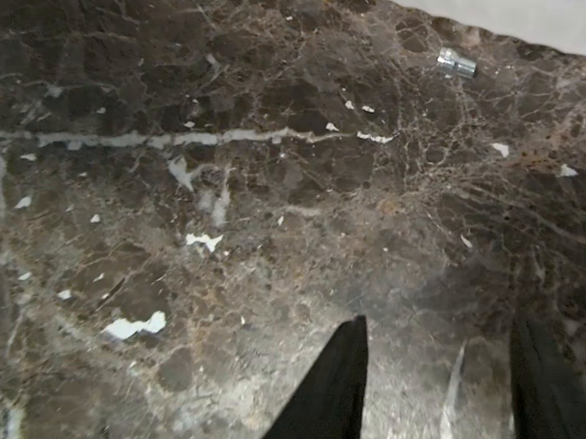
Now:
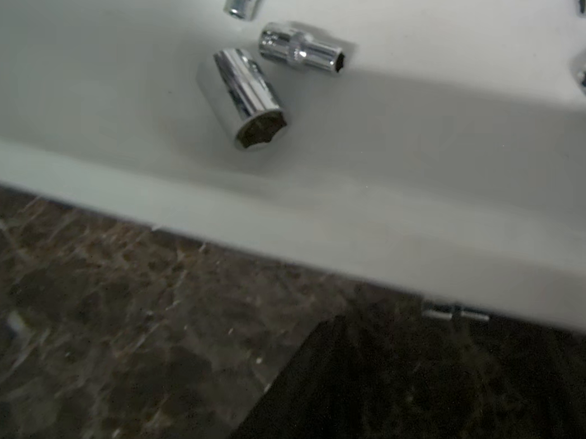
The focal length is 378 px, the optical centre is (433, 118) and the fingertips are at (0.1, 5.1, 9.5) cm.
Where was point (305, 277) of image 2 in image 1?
[372, 51]
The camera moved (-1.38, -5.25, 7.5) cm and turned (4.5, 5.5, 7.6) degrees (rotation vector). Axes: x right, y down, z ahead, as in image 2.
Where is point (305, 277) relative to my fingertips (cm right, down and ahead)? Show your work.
In image 1: (372, 51)
Lens distortion: small, but non-square pixels can throw off triangulation
Estimated depth ≈ 10.7 cm
Right of the camera ≈ -3.6 cm
Down from the camera ≈ 4.2 cm
From the fingertips = (right, down, depth) - fingertips = (-3.6, 4.2, 10.7) - (0.1, 5.1, 9.5) = (-3.7, -0.9, 1.2) cm
Would the fingertips close on that exact spot? maybe
